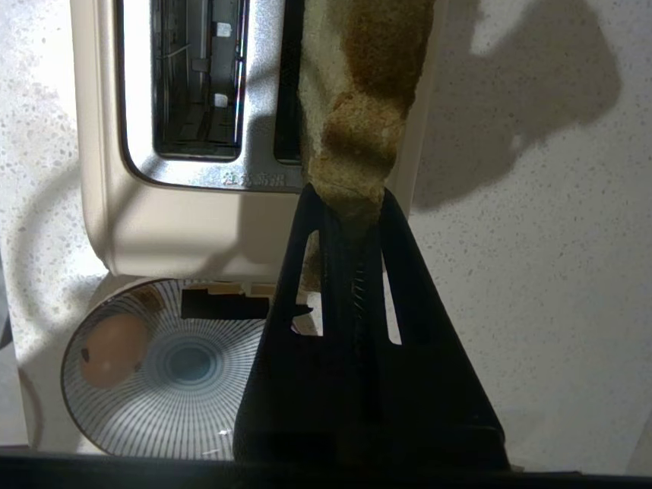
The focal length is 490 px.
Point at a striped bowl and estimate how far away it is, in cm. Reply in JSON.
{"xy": [167, 413], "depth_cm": 37.8}
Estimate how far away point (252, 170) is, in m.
0.178
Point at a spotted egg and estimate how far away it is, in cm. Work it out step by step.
Location: (113, 348)
Edge pixels: (99, 387), (129, 314)
Span in the image = √((129 - 99)² + (387 - 314)²) = 79 px
Actual span ≈ 5.4 cm
Depth = focal length × actual span / span in the image = 490 × 5.4 / 79 = 33.5 cm
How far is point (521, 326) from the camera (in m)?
0.429
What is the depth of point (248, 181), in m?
0.179
